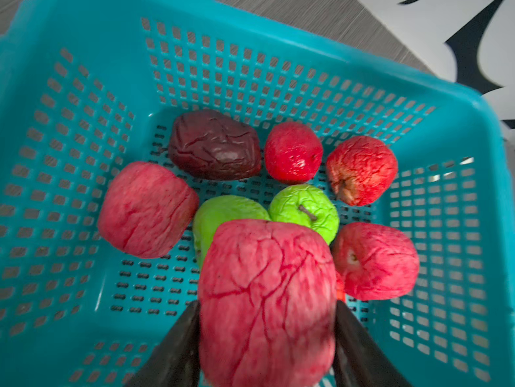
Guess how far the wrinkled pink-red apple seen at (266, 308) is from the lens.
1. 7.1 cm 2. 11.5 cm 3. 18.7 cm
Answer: 1
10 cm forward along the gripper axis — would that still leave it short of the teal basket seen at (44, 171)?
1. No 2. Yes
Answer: 1
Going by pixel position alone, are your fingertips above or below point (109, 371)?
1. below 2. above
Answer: 2
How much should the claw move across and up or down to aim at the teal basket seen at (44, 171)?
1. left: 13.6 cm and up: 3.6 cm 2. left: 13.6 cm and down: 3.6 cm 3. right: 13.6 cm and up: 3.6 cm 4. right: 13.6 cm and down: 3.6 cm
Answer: 1
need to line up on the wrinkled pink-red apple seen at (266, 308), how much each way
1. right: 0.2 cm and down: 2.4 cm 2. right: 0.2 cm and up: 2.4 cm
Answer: 2
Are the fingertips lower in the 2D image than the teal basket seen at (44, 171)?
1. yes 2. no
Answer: 1
